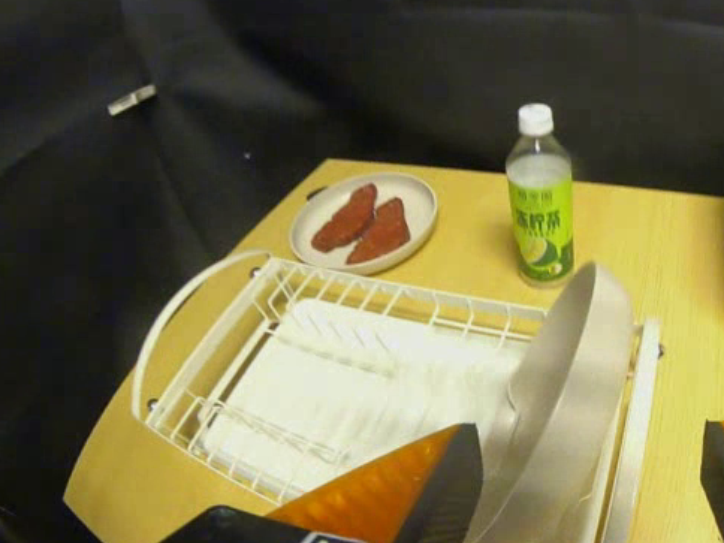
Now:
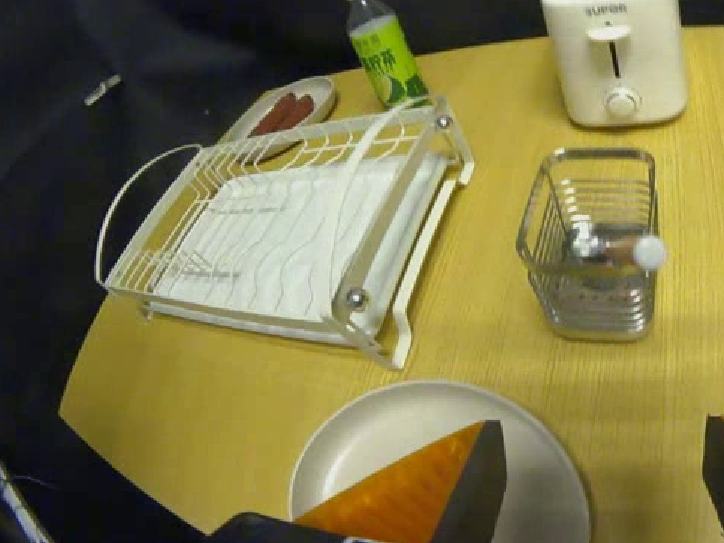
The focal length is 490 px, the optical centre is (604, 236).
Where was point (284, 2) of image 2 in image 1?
[380, 61]
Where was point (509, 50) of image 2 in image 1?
[650, 203]
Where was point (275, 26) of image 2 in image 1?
[357, 84]
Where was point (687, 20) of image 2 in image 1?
out of view
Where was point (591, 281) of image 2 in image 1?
out of view
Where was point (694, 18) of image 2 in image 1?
out of view
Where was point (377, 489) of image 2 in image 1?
on the gripper
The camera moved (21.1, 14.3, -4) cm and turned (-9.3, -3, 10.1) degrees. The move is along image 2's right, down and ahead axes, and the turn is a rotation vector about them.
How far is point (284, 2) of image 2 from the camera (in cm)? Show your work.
In image 1: (380, 61)
Lens distortion: too large to triangulate
Depth ≈ 63.5 cm
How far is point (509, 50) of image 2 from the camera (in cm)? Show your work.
In image 1: (650, 203)
Lens distortion: too large to triangulate
Depth ≈ 66.4 cm
